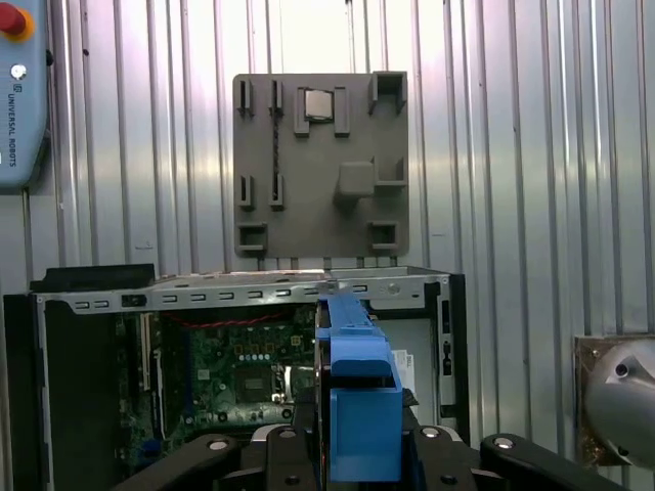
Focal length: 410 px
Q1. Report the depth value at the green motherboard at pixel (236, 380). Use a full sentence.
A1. Measured from the camera, the green motherboard at pixel (236, 380) is 470 millimeters away.

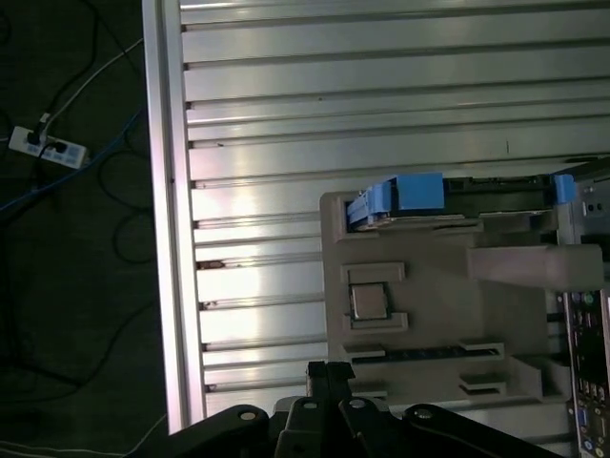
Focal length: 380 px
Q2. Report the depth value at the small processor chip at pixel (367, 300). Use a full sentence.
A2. Measured from the camera, the small processor chip at pixel (367, 300) is 356 millimeters away.

